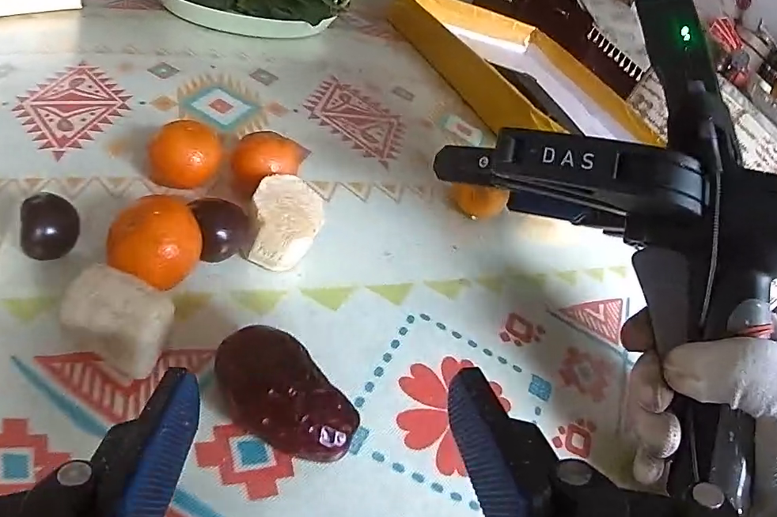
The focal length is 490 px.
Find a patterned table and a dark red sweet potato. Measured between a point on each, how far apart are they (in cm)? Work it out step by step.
Patterned table: at (327, 96), depth ≈ 32.9 cm
Dark red sweet potato: at (283, 392), depth ≈ 13.8 cm
Difference in the image plane ≈ 14.9 cm
Depth difference = 32.9 - 13.8 = 19.1 cm
Distance = √(difference in the image plane² + depth difference²) = √(14.9² + 19.1²) = 24.2 cm
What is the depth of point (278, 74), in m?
0.331
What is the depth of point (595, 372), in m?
0.214
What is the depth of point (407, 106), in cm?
35.3
